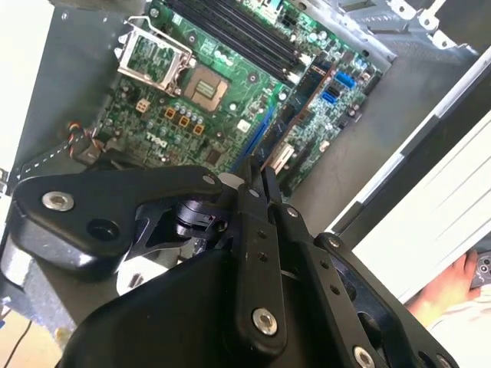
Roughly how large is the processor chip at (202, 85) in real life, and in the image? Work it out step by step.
True span ~ 4.0 cm
Opposite edges: (190, 79), (222, 97)
Apparent span = sqrt((222 - 190)**2 + (97 - 79)**2) = 37 px
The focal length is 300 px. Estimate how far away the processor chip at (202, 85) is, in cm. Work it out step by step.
Distance = focal length * true span / apparent span = 300 * 4.0 / 37 = 32.4 cm
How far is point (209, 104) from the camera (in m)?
0.347
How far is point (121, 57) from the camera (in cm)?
30.4
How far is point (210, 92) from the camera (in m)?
0.342
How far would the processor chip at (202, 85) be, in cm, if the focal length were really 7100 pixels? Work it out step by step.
Distance = focal length * true span / apparent span = 7100 * 4.0 / 37 = 767.6 cm
